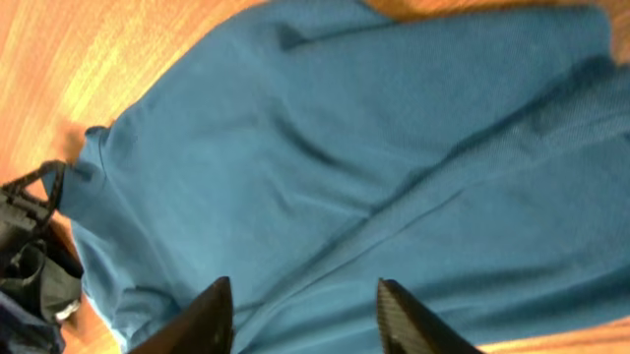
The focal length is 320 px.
pixel (x=251, y=84) depth value: 29.0 centimetres
viewer distance to pixel (x=311, y=85): 26.3 centimetres
pixel (x=348, y=69)/pixel (x=43, y=191) closer to camera: Pixel (x=348, y=69)
true distance pixel (x=251, y=84) to pixel (x=598, y=238): 27.9 centimetres
nearer the camera, pixel (x=22, y=244) or pixel (x=448, y=299): Pixel (x=448, y=299)
